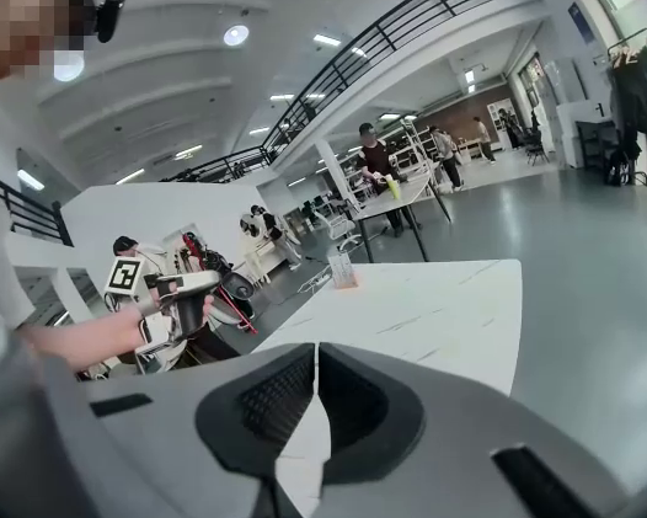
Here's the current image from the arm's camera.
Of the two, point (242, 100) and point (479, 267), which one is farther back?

Point (242, 100).

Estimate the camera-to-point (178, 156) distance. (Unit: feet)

Approx. 16.4 feet.

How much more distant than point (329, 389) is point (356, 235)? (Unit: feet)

Approx. 10.6 feet.

